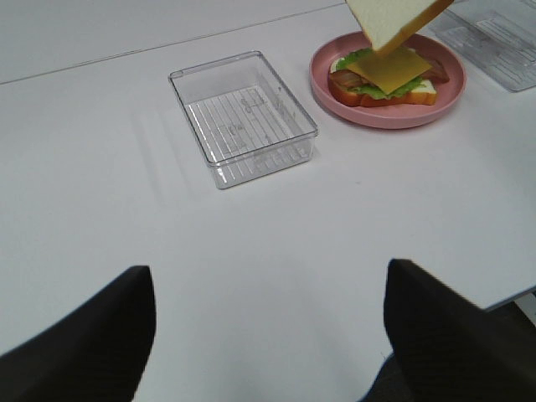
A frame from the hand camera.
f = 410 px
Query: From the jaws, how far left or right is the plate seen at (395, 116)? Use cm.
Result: 17 cm to the right.
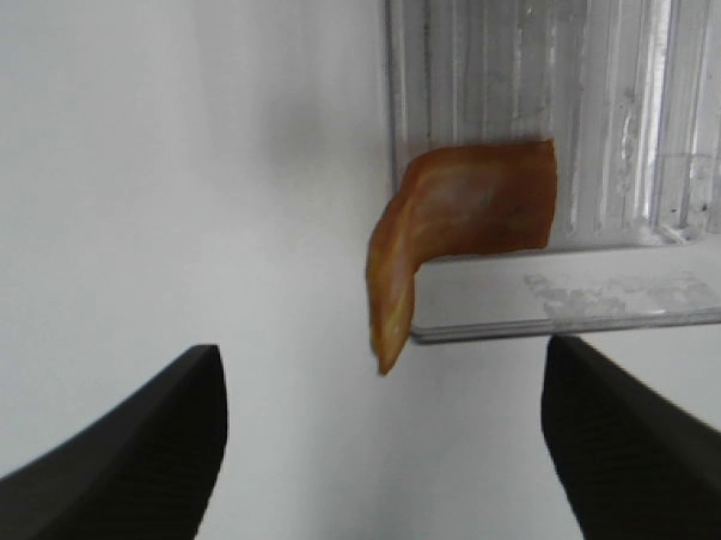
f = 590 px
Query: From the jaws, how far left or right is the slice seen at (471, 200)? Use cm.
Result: 4 cm to the right.
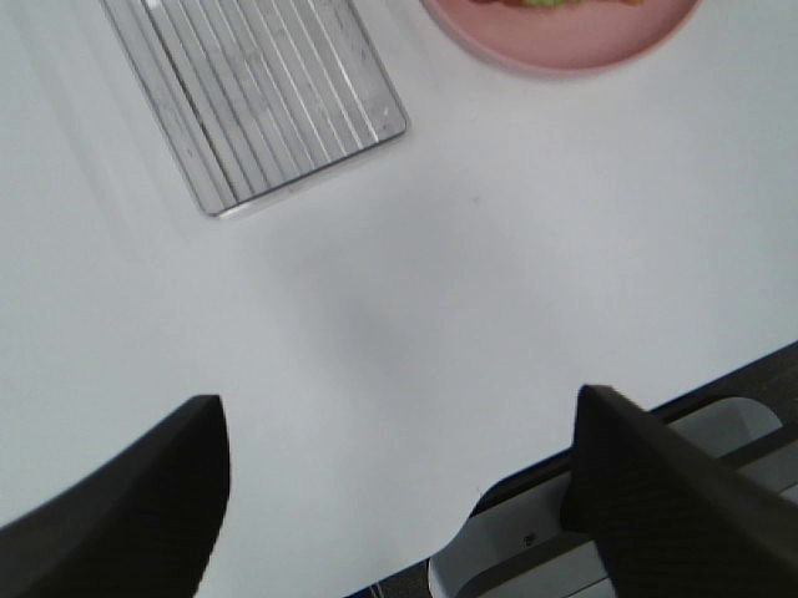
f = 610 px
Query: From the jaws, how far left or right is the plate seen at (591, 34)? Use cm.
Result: 14 cm to the right.
